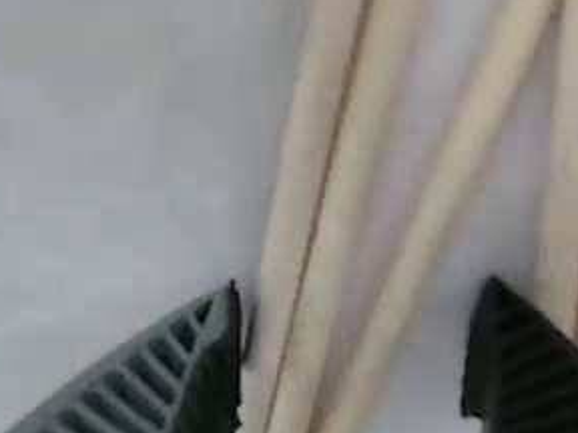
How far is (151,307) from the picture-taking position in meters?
0.133

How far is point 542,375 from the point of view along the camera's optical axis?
0.373ft

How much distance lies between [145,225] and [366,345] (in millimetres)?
38

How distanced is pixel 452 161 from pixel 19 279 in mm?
62

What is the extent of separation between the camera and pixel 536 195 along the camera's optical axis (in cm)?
12.6

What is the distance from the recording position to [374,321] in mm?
135

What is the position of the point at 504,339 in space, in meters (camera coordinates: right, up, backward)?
(0.028, -0.016, -0.121)

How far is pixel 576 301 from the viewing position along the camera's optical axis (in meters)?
0.131

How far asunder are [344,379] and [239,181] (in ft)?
0.123

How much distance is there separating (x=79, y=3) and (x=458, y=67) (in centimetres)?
4.8

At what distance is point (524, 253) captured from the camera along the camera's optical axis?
0.428 ft

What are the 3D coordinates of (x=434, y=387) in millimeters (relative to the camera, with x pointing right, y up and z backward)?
(22, -26, -142)

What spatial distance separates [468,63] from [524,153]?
0.015 metres

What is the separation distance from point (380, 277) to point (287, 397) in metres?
0.024

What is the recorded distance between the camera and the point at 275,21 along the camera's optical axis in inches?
4.39

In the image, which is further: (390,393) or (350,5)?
(390,393)

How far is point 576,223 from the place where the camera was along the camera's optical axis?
12.5 centimetres

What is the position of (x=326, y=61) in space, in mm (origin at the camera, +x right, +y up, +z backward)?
(5, 19, -112)

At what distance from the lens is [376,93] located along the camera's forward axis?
115 millimetres
